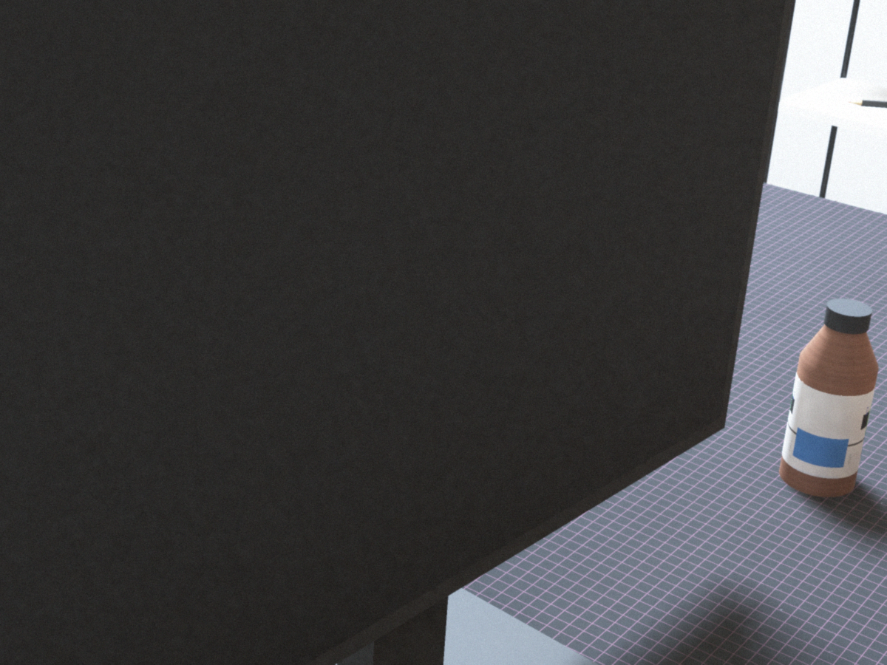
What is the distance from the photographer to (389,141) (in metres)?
0.580

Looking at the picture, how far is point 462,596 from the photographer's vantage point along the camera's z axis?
84.9 cm

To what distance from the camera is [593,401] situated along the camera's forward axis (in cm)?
77.2

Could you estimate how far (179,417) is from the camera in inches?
21.28

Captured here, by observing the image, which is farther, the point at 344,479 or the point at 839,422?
the point at 839,422

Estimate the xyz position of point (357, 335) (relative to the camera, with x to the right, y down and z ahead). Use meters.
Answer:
(-0.036, 0.001, 0.604)

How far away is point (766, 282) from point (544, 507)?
656 mm

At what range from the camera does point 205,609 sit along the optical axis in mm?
587

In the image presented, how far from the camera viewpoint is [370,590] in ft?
2.201

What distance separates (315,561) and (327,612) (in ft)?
0.106

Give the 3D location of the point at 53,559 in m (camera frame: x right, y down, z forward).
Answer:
(-0.140, 0.082, 0.516)

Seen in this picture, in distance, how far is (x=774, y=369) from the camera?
118.5 centimetres

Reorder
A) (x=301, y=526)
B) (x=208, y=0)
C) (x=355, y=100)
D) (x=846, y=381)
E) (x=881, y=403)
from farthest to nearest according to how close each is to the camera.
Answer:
(x=881, y=403) → (x=846, y=381) → (x=301, y=526) → (x=355, y=100) → (x=208, y=0)

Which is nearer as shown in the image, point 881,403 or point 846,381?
point 846,381

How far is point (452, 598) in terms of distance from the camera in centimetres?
84.7

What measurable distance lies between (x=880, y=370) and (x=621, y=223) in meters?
0.542

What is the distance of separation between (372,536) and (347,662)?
3.94 inches

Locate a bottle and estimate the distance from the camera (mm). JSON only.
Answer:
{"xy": [831, 403], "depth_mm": 971}
